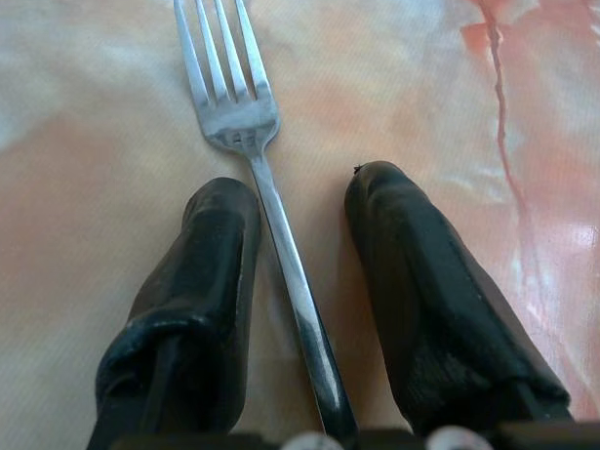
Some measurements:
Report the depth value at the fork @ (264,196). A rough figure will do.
About 10 cm
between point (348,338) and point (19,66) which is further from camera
Point (19,66)
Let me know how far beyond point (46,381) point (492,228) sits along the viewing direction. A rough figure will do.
About 3 cm
